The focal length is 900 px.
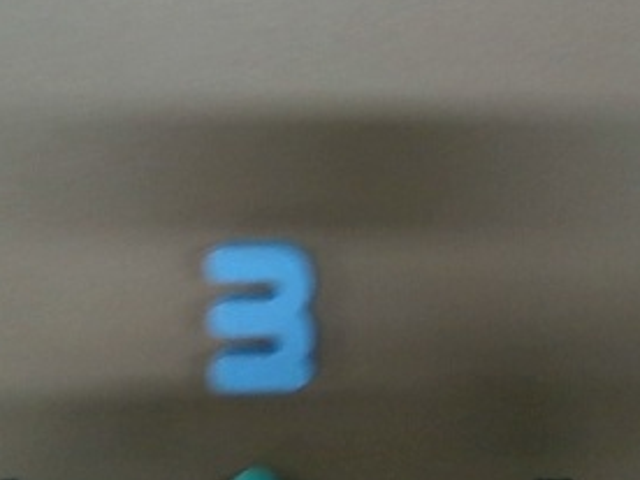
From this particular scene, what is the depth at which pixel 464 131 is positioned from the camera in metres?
0.219

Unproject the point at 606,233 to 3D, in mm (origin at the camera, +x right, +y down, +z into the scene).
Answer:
(73, -2, 228)

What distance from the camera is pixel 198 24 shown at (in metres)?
0.210

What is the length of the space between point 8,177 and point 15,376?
0.051 metres

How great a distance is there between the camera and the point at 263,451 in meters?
0.237

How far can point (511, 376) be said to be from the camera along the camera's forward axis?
236 millimetres

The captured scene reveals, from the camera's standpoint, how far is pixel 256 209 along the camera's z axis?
0.222 m

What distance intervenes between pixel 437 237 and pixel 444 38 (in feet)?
0.162

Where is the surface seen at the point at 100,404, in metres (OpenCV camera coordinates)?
(-0.055, 0.041, 0.232)

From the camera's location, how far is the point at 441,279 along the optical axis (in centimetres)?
22.8

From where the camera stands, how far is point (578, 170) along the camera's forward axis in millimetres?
223

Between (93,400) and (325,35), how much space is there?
0.108 metres

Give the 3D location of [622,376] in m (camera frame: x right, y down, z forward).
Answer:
(0.079, 0.036, 0.238)

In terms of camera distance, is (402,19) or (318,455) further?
(318,455)

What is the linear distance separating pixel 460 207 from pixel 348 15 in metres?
0.055

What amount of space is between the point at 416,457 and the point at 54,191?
0.115 metres

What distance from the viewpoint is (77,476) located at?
0.236 metres

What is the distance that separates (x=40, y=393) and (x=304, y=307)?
0.070 m

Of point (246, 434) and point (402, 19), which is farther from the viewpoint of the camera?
point (246, 434)

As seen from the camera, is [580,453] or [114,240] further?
[580,453]

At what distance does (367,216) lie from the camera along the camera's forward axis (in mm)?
223
